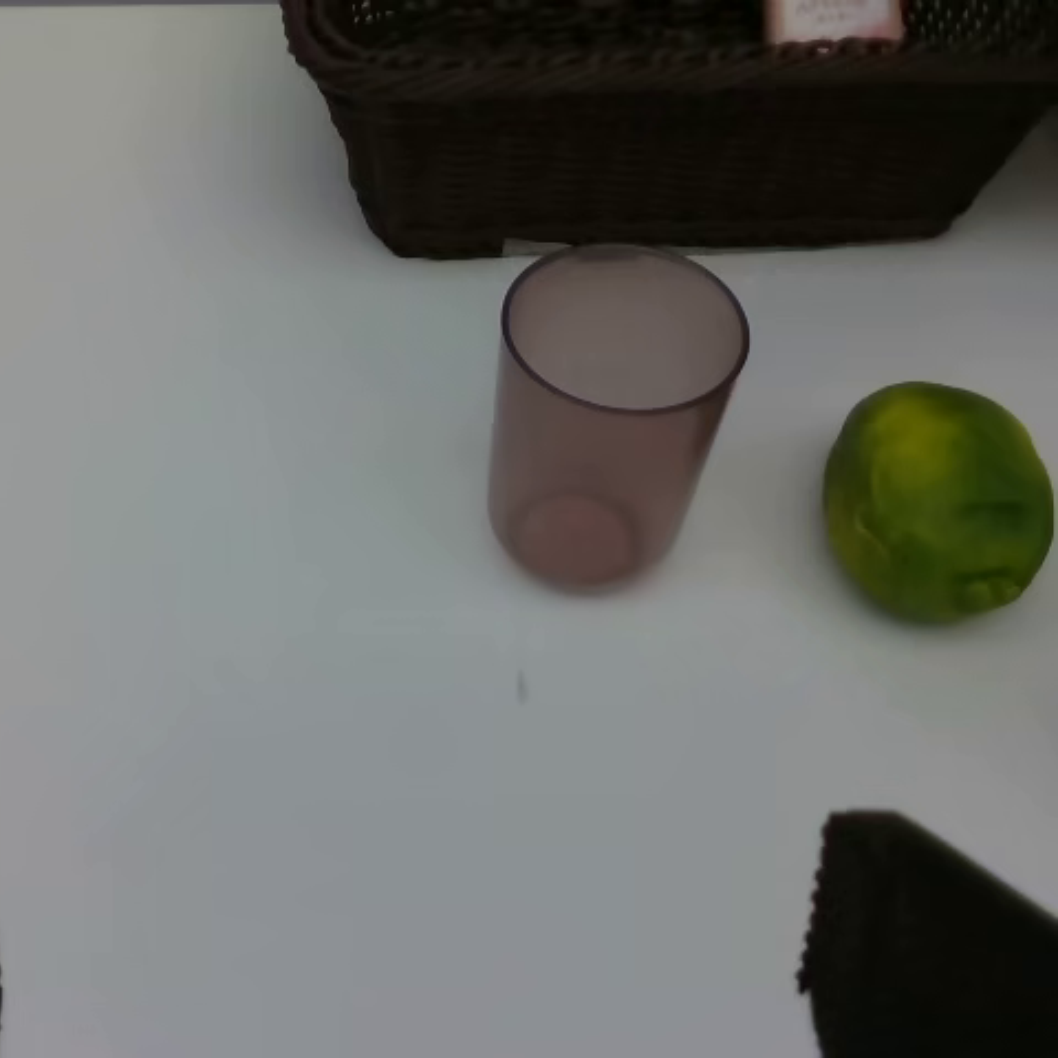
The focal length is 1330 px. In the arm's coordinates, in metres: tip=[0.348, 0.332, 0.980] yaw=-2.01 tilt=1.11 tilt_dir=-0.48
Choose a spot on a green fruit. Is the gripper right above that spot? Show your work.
Green fruit: pixel (937, 490)
Where the gripper would land: below the image
Gap right in the image ~ 0.184 m
Gap up in the image ~ 0.209 m
Image right, in the arm's axes = (cos(yaw), sin(yaw)) = (cos(-2.01), sin(-2.01)) = (-0.425, -0.905)
Image up, in the arm's axes = (-sin(yaw), cos(yaw)) = (0.905, -0.425)
Move = gap right * image right + gap up * image up = 0.184 * (-0.425, -0.905) + 0.209 * (0.905, -0.425) = (0.111, -0.255) m
New position = tip + move = (0.348, 0.332) + (0.111, -0.255) = (0.459, 0.077) m
Length of the move = sqrt(0.111**2 + (-0.255)**2) = 0.278 m
Lined up (within 0.02 m)? 0.278 >= 0.02, so no
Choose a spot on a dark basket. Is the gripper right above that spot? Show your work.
Dark basket: pixel (497, 120)
Where the gripper would land: below the image
Gap right in the image ~ 0.058 m
Gap up in the image ~ 0.351 m
Image right, in the arm's axes = (cos(yaw), sin(yaw)) = (cos(-2.01), sin(-2.01)) = (-0.425, -0.905)
Image up, in the arm's axes = (-sin(yaw), cos(yaw)) = (0.905, -0.425)
Move = gap right * image right + gap up * image up = 0.058 * (-0.425, -0.905) + 0.351 * (0.905, -0.425) = (0.293, -0.202) m
New position = tip + move = (0.348, 0.332) + (0.293, -0.202) = (0.641, 0.130) m
Length of the move = sqrt(0.293**2 + (-0.202)**2) = 0.356 m
Lined up (within 0.02 m)? 0.356 >= 0.02, so no
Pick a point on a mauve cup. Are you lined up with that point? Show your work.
Mauve cup: pixel (624, 347)
Where the gripper would land: below the image
Gap right in the image ~ 0.088 m
Gap up in the image ~ 0.239 m
Image right, in the arm's axes = (cos(yaw), sin(yaw)) = (cos(-2.01), sin(-2.01)) = (-0.425, -0.905)
Image up, in the arm's axes = (-sin(yaw), cos(yaw)) = (0.905, -0.425)
Move = gap right * image right + gap up * image up = 0.088 * (-0.425, -0.905) + 0.239 * (0.905, -0.425) = (0.179, -0.181) m
New position = tip + move = (0.348, 0.332) + (0.179, -0.181) = (0.527, 0.151) m
Length of the move = sqrt(0.179**2 + (-0.181)**2) = 0.255 m
Lined up (within 0.02 m)? 0.255 >= 0.02, so no
